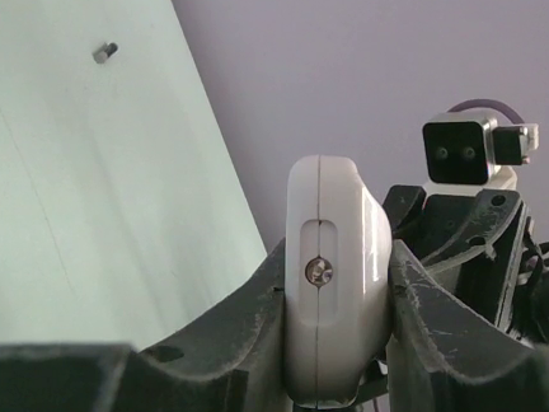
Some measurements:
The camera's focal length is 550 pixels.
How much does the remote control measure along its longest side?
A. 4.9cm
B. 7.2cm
A.
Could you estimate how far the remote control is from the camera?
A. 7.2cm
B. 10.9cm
B.
